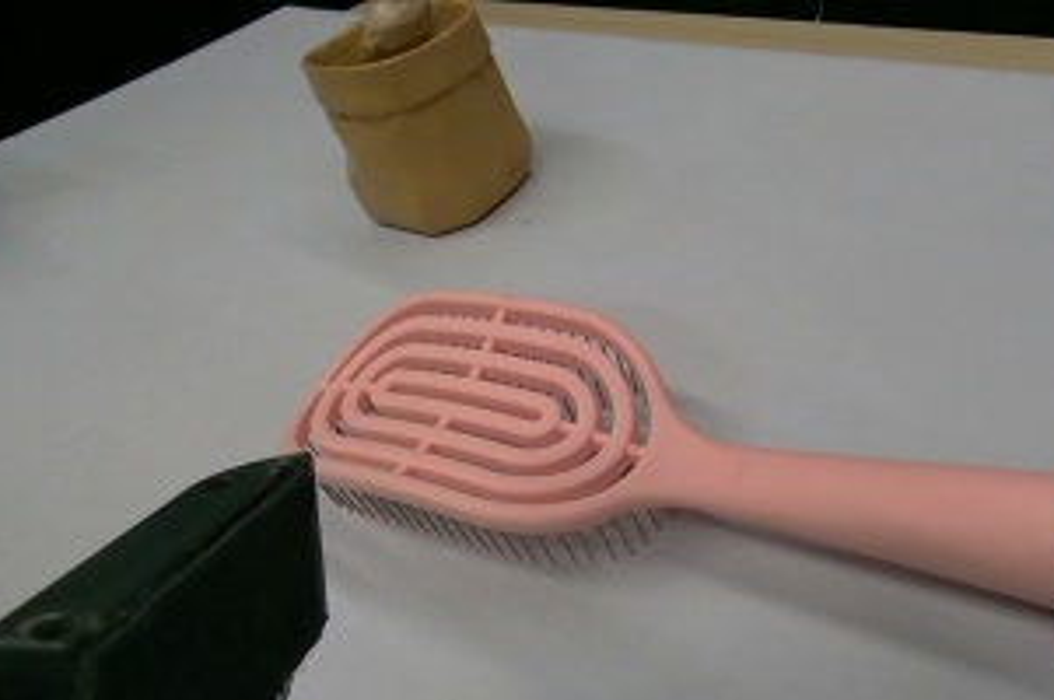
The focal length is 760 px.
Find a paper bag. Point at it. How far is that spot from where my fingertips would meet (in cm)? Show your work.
Where the fingertips would meet: at (675, 479), depth ~ 11.2 cm
Paper bag: at (418, 134), depth ~ 30.9 cm
Forward = object depth - fingertip depth = 30.9 - 11.2 = 19.7 cm
Right of the fingertips ~ -8.9 cm
Down from the fingertips ~ -12.6 cm
Total distance = sqrt(forward**2 + right**2 + down**2) = sqrt(19.7**2 + (-8.9)**2 + (-12.6)**2) = 25.0 cm
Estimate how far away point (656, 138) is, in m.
0.374
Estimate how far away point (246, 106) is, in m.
0.503
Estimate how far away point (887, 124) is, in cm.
34.6
